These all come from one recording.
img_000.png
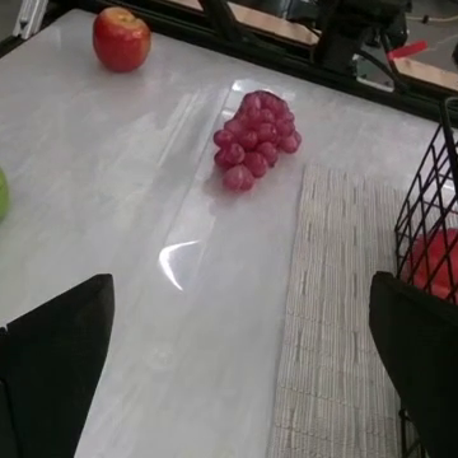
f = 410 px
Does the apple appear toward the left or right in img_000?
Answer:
Left
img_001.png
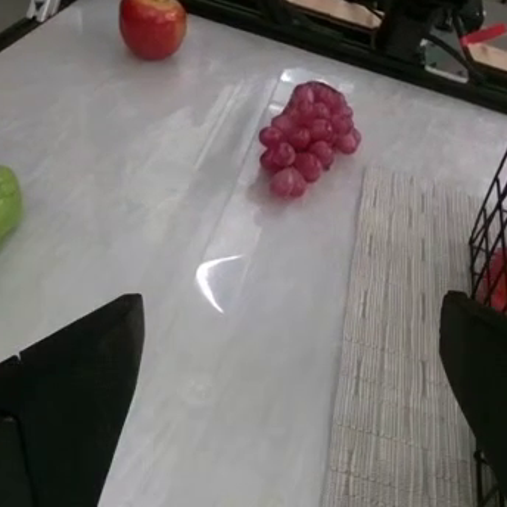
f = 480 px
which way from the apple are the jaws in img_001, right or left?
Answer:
Right
